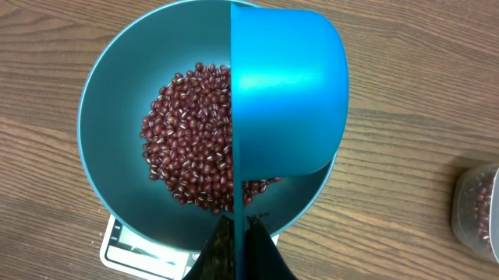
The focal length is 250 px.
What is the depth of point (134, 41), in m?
0.176
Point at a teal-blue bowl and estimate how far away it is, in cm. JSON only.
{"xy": [110, 101], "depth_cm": 18.2}
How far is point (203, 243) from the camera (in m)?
0.159
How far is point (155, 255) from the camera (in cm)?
22.9
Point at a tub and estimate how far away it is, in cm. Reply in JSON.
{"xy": [480, 210], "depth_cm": 21.3}
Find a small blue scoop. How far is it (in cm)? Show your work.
Position in the image: (288, 93)
Edges: (232, 92), (348, 88)
Size in the image = sqrt((348 - 232)**2 + (92 - 88)**2) = 116 px
Actual size ~ 4.5 cm
Depth = focal length * actual size / size in the image = 250 * 4.5 / 116 = 9.7 cm
